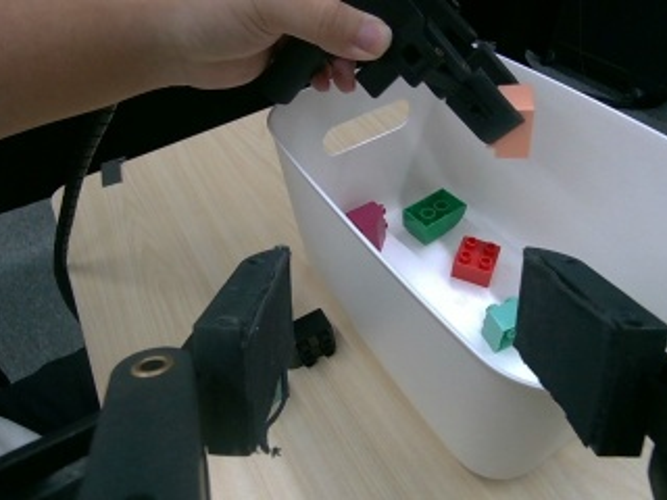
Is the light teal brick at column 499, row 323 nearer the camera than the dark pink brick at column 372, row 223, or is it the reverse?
The light teal brick is the nearer one.

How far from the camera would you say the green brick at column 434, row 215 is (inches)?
About 15.4in.

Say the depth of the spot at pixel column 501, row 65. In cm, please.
26.2cm from the camera.

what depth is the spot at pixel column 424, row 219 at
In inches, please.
Roughly 15.4in from the viewpoint.

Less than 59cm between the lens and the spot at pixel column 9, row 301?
No.

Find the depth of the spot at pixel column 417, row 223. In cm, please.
Depth: 38.7cm.

